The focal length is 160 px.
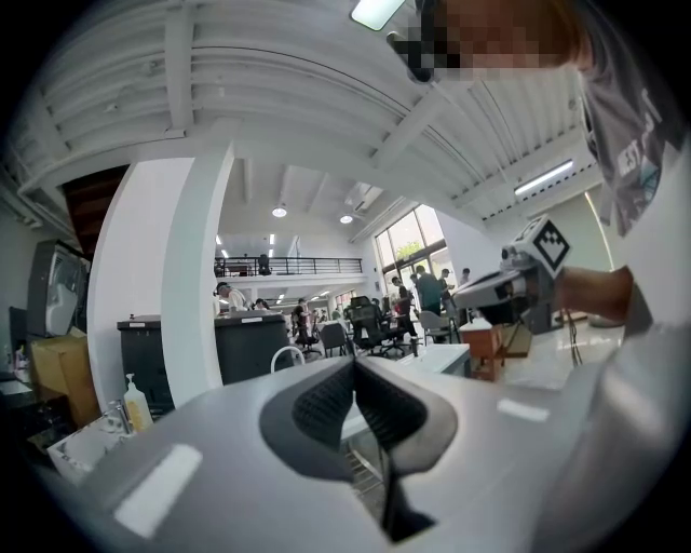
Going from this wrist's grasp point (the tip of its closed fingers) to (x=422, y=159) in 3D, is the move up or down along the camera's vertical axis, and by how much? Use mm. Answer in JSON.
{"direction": "up", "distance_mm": 1589}

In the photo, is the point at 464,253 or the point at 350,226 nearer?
the point at 464,253

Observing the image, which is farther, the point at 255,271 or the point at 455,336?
the point at 255,271

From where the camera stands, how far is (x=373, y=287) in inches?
277.40

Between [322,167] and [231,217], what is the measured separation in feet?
18.73

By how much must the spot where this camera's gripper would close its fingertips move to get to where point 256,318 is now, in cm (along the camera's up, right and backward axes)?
(-22.9, -62.2, -86.8)

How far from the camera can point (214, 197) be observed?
779 mm

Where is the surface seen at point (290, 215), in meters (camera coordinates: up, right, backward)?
(2.508, -2.417, -6.344)

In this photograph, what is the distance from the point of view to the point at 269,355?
3.298ft

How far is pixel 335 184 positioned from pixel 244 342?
5.72m

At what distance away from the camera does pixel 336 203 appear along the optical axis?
634.7cm

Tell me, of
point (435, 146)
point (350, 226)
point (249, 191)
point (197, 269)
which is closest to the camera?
point (197, 269)

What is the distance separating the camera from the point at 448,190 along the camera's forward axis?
8.137ft

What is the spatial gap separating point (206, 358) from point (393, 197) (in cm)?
636.6

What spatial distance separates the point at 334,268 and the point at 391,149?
221.53 inches

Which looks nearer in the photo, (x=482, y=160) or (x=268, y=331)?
(x=268, y=331)

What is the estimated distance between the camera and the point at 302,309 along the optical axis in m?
4.66

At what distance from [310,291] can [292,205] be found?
353.2 centimetres

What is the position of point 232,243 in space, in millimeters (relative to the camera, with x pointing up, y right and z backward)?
(1254, -4543, -5518)

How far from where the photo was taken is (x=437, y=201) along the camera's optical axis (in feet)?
8.06

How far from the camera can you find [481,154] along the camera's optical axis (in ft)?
5.33

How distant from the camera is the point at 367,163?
1.66 m

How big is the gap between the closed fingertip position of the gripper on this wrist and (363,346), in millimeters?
2719

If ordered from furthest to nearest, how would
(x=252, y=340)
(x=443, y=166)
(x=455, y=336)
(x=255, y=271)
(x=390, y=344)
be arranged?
(x=255, y=271) → (x=390, y=344) → (x=455, y=336) → (x=443, y=166) → (x=252, y=340)

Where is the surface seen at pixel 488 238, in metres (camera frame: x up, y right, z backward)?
(1.059, 3.936, -3.716)

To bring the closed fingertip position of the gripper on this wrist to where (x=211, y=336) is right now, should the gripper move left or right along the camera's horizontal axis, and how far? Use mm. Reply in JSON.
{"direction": "left", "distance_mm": 779}

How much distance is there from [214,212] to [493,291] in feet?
4.25
